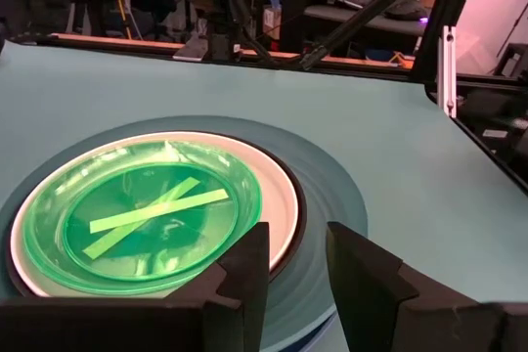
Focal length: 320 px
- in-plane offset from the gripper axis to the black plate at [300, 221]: Right 1 cm and down 5 cm.
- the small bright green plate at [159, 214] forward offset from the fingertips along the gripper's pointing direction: 11 cm.
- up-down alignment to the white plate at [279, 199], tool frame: Down 4 cm.
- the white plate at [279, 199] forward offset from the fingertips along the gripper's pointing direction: 13 cm.
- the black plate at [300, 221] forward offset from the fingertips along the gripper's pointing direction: 10 cm.
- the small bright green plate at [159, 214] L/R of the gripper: Left.
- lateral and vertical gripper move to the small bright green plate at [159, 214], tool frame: Left 9 cm and down 5 cm.
